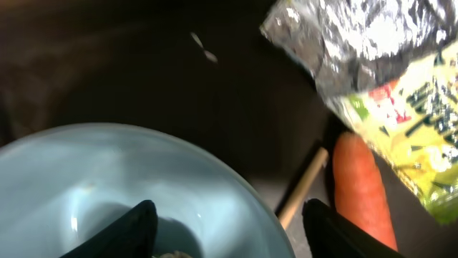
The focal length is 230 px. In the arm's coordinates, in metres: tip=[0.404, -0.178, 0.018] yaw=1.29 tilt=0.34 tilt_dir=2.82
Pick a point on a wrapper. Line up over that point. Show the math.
Wrapper: pixel (396, 79)
Going straight down, the gripper lands at: (228, 198)
Gap right in the image ≈ 0.066 m
Gap up in the image ≈ 0.054 m
Image right, in the arm's axes = (cos(yaw), sin(yaw)) = (cos(1.29), sin(1.29)) = (0.277, 0.961)
Image up, in the arm's axes = (-sin(yaw), cos(yaw)) = (-0.961, 0.277)
Move = gap right * image right + gap up * image up = 0.066 * (0.277, 0.961) + 0.054 * (-0.961, 0.277) = (-0.034, 0.078) m
Target = tip + move = (0.404, -0.178) + (-0.034, 0.078) = (0.370, -0.100) m
Length of the move = sqrt((-0.034)^2 + 0.078^2) = 0.085 m
Lined up already (within 0.02 m)? 0.085 >= 0.02, so no
